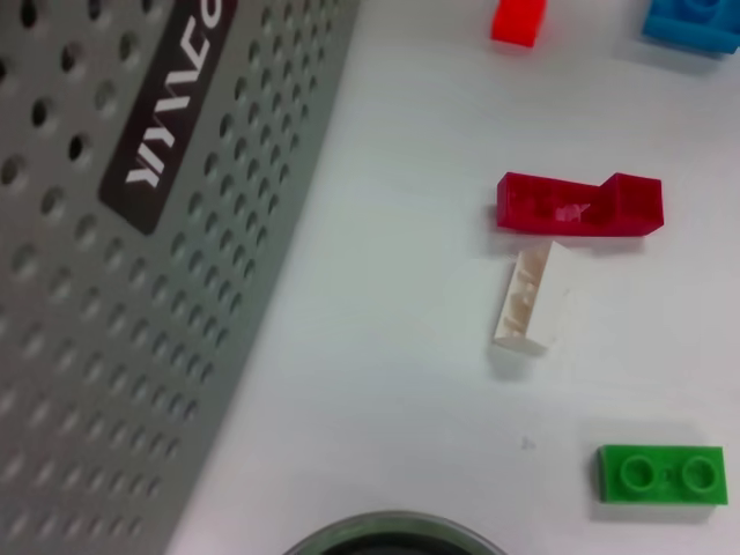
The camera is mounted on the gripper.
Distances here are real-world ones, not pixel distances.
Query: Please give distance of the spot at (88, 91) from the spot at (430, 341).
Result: 133mm
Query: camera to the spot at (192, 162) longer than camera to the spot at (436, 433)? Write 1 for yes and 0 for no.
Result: 0
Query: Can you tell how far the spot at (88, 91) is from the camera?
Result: 116mm
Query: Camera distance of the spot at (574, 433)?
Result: 207mm
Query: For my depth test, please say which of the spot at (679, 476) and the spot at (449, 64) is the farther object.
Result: the spot at (449, 64)
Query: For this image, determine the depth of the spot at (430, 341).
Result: 221mm
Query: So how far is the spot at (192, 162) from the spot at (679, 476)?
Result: 150mm
